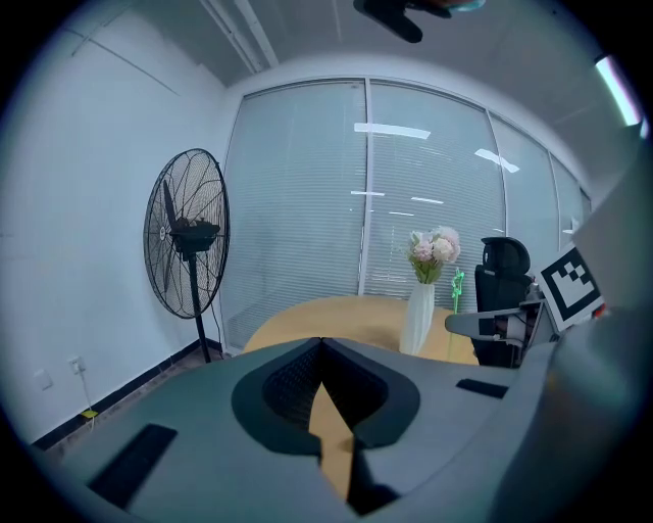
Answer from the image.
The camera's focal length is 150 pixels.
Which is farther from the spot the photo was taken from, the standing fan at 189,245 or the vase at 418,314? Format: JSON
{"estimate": "standing fan"}
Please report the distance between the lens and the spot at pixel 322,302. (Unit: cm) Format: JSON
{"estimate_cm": 78.1}
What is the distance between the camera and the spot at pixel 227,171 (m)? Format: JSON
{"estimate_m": 1.026}
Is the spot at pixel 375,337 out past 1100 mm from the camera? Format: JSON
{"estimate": false}
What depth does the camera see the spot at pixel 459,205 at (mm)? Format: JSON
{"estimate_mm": 817}
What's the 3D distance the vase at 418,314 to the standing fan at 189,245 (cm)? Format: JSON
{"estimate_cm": 94.6}
